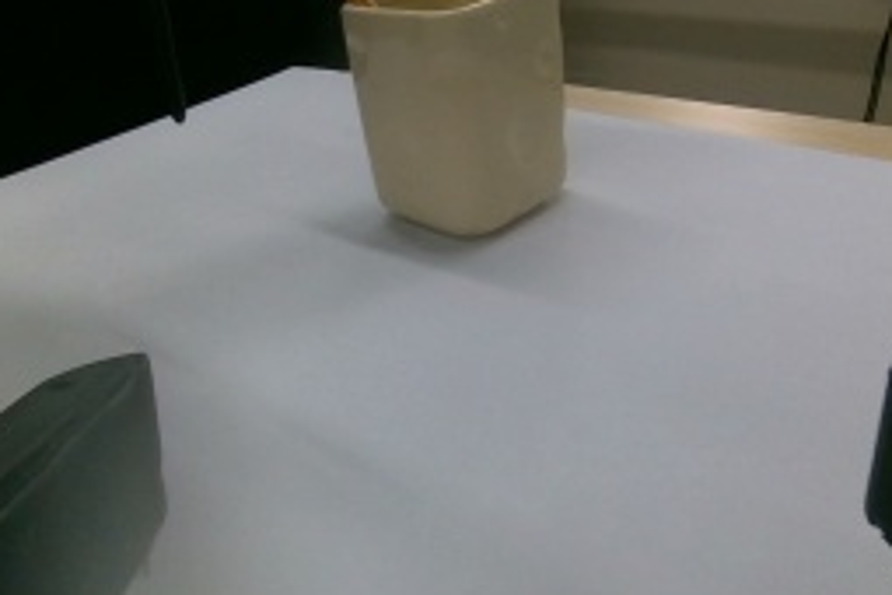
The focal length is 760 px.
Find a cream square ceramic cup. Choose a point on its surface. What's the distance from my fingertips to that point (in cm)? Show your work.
Where the fingertips would meet: pixel (506, 389), depth ≈ 11.2 cm
Cream square ceramic cup: pixel (456, 43), depth ≈ 31.8 cm
Forward = object depth - fingertip depth = 31.8 - 11.2 = 20.6 cm
Right of the fingertips ≈ -0.4 cm
Down from the fingertips ≈ -13.0 cm
Straight-line distance = √(forward² + right² + down²) = √(20.6² + (-0.4)² + (-13.0)²) = 24.4 cm
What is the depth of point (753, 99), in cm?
146.9
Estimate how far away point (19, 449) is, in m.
0.069
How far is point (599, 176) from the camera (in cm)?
41.9
